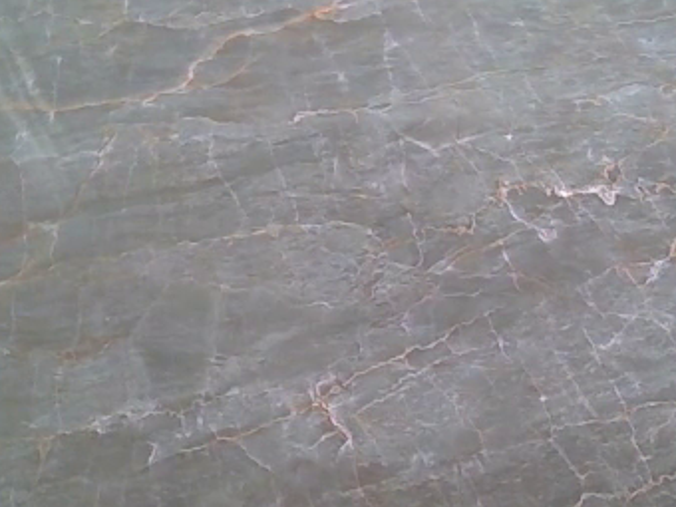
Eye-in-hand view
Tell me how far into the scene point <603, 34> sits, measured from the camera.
I'd estimate 29.5 cm.
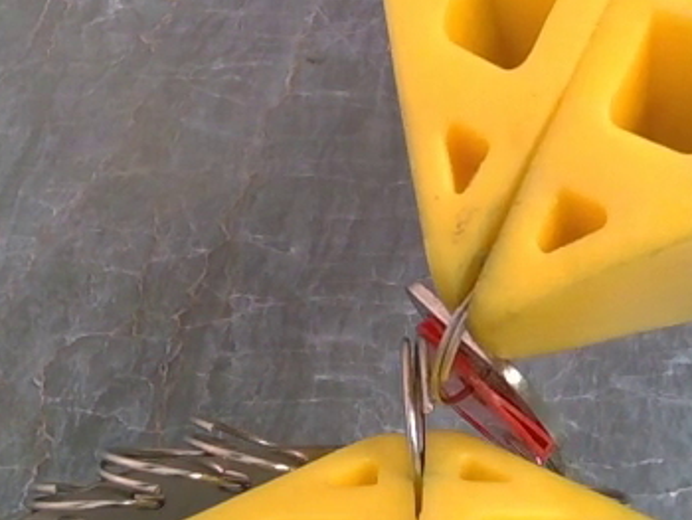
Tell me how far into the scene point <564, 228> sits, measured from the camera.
I'd estimate 7.1 cm.
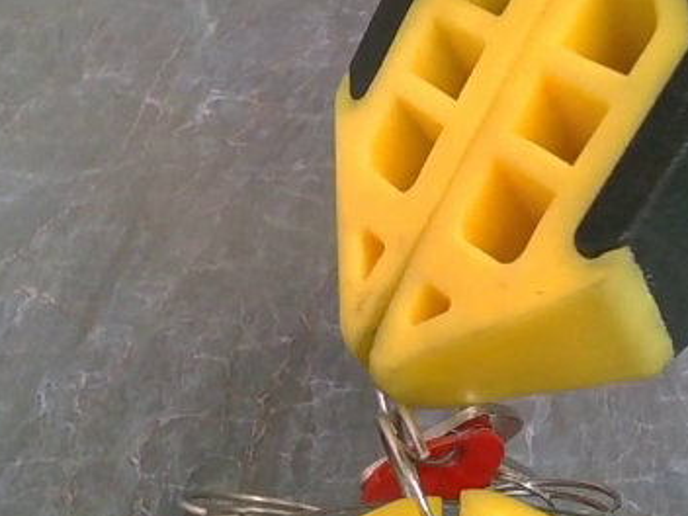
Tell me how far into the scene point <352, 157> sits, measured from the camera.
I'd estimate 10.5 cm.
